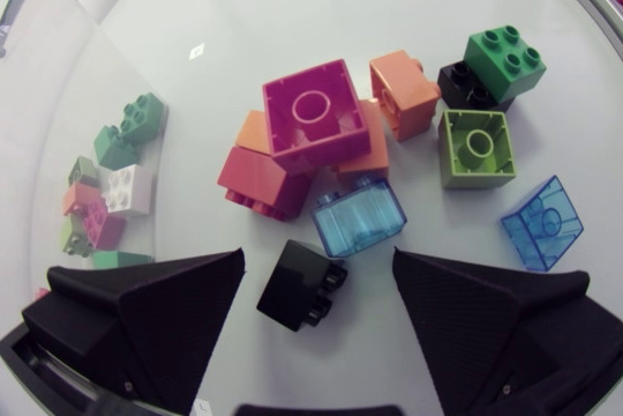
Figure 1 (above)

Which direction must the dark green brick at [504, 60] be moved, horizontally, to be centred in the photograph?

left

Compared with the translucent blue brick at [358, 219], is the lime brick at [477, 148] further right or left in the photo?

right

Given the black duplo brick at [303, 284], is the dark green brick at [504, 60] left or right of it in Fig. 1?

right

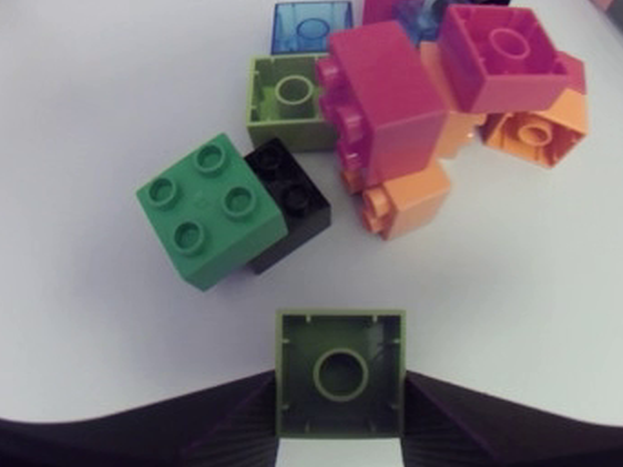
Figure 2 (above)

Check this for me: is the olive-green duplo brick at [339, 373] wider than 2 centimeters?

yep

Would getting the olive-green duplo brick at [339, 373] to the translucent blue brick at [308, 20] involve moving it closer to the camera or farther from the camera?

farther

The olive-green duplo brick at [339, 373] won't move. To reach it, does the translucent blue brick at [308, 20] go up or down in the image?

down

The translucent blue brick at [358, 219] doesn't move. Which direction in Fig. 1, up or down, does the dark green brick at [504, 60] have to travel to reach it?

down

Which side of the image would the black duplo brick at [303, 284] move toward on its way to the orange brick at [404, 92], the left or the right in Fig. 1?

right

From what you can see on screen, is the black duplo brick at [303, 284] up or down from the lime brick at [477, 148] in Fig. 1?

down

